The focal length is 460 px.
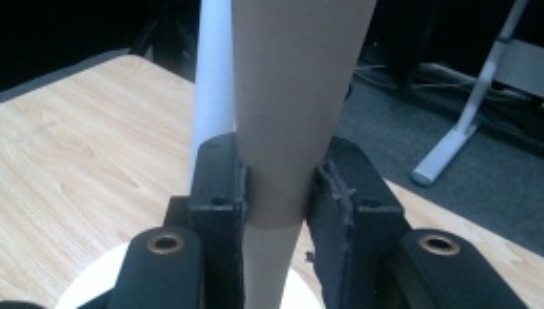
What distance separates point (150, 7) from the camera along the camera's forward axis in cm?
154.3

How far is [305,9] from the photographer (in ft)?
0.219

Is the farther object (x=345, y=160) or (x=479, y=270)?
(x=345, y=160)

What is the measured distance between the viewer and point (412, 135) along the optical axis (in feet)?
5.760

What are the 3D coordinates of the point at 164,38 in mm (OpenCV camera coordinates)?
(-374, -401, 1555)

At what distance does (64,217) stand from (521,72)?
1566mm

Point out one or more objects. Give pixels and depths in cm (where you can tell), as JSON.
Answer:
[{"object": "spatula handle", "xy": [301, 59], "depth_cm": 7.2}, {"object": "white pole", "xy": [213, 36]}]

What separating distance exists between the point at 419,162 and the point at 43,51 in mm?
1316

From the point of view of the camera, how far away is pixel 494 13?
190.5 cm

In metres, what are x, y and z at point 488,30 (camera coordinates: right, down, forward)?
(0.879, -0.508, 1.949)

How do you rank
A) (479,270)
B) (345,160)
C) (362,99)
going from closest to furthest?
(479,270) < (345,160) < (362,99)

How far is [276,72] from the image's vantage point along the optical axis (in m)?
0.074

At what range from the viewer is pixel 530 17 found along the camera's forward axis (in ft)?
5.140

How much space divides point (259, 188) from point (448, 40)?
7.131 feet

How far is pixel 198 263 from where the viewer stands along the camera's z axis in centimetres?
6.6

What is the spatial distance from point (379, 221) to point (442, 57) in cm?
222.0

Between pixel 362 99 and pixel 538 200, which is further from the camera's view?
pixel 362 99

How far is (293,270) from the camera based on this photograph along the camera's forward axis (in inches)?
15.54
